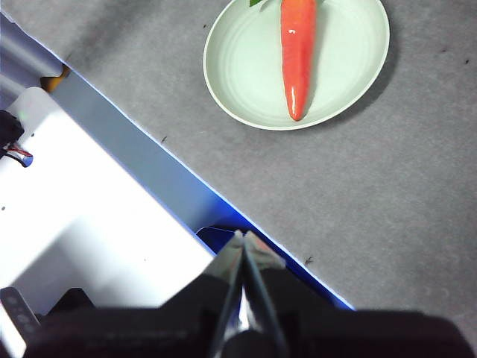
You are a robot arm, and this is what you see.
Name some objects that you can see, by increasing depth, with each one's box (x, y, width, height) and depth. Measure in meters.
1. red carrot: [281, 0, 35, 121], 0.363 m
2. light green plate: [203, 0, 187, 131], 0.402 m

